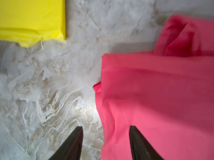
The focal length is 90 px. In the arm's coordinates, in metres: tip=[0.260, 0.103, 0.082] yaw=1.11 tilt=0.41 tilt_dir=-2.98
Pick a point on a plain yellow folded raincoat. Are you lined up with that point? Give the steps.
Plain yellow folded raincoat: at (21, 18)
Where the gripper would land: (113, 113)
Error right in the picture ≈ -0.174 m
Error up in the picture ≈ 0.145 m
Picture right, in the arm's axes = (cos(yaw), sin(yaw)) = (cos(1.11), sin(1.11)) = (0.445, 0.896)
Picture up, in the arm's axes = (-sin(yaw), cos(yaw)) = (-0.896, 0.445)
Move = error right × picture right + error up × picture up = -0.174 × (0.445, 0.896) + 0.145 × (-0.896, 0.445) = (-0.207, -0.091) m
Target = tip + move = (0.260, 0.103) + (-0.207, -0.091) = (0.053, 0.012) m
Distance to move = √((-0.207)² + (-0.091)²) = 0.226 m
Lined up (within 0.02 m)? 0.226 ≥ 0.02, so no
